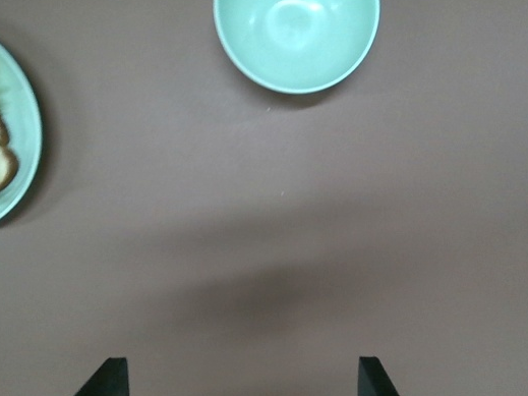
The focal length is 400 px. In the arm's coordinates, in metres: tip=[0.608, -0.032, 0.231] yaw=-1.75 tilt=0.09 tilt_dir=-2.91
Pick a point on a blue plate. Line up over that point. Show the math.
Blue plate: pixel (15, 100)
Where the gripper would land: (250, 239)
Offset right in the image ≈ -0.213 m
Offset up in the image ≈ 0.139 m
Image right, in the arm's axes = (cos(yaw), sin(yaw)) = (cos(-1.75), sin(-1.75)) = (-0.178, -0.984)
Image up, in the arm's axes = (-sin(yaw), cos(yaw)) = (0.984, -0.178)
Move = offset right × image right + offset up × image up = -0.213 × (-0.178, -0.984) + 0.139 × (0.984, -0.178) = (0.175, 0.185) m
Target = tip + move = (0.608, -0.032) + (0.175, 0.185) = (0.783, 0.153) m
Distance to move = √(0.175² + 0.185²) = 0.255 m
Lined up already (within 0.02 m)? 0.255 ≥ 0.02, so no
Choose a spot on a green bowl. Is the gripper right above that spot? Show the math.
Green bowl: pixel (296, 29)
Where the gripper would land: (250, 239)
Offset right in the image ≈ 0.047 m
Offset up in the image ≈ 0.199 m
Image right, in the arm's axes = (cos(yaw), sin(yaw)) = (cos(-1.75), sin(-1.75)) = (-0.178, -0.984)
Image up, in the arm's axes = (-sin(yaw), cos(yaw)) = (0.984, -0.178)
Move = offset right × image right + offset up × image up = 0.047 × (-0.178, -0.984) + 0.199 × (0.984, -0.178) = (0.187, -0.082) m
Target = tip + move = (0.608, -0.032) + (0.187, -0.082) = (0.795, -0.114) m
Distance to move = √(0.187² + (-0.082)²) = 0.204 m
Lined up (within 0.02 m)? 0.204 ≥ 0.02, so no
